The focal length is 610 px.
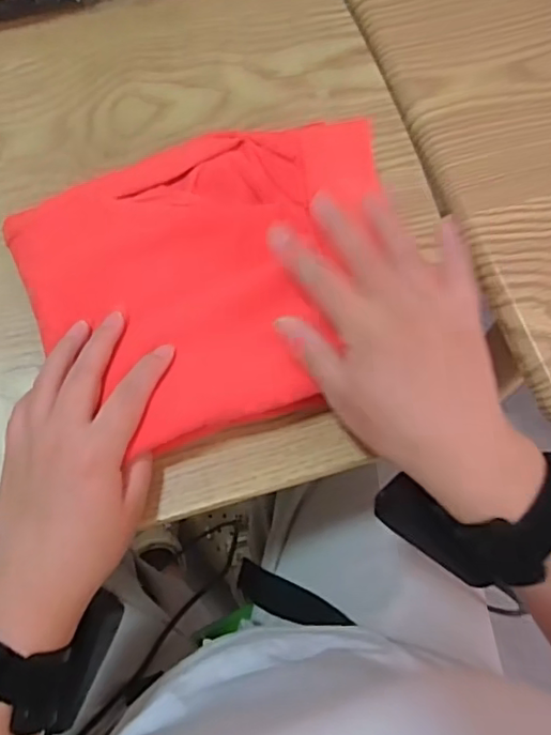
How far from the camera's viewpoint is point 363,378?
32.2 cm

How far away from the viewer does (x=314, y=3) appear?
482mm

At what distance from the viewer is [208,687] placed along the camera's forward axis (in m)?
0.409

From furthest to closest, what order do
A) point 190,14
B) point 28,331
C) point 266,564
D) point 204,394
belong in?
point 266,564 > point 190,14 > point 28,331 > point 204,394

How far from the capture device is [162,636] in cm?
56.5

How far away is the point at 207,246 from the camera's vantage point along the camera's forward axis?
358 mm

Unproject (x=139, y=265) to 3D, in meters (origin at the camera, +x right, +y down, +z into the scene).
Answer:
(-0.082, -0.061, 0.355)

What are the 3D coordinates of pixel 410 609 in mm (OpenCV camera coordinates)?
(107, 196, 539)

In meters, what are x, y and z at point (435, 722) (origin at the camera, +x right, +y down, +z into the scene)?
(0.061, 0.138, 0.263)

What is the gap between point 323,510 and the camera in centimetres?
59.9

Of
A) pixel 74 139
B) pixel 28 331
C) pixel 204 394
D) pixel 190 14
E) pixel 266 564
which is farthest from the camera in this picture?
pixel 266 564

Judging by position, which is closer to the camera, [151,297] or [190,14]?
[151,297]

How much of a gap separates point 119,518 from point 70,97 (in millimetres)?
309

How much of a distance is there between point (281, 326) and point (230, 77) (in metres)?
0.229

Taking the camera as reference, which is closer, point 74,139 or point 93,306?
point 93,306

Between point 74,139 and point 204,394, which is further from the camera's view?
point 74,139

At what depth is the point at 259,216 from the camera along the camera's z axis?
0.360 meters

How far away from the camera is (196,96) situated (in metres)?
0.436

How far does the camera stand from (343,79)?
45.8 centimetres

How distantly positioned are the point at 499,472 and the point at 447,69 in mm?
310

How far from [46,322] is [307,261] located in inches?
6.35

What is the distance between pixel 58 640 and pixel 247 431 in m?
0.149

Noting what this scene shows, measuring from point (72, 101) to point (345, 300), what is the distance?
267 millimetres
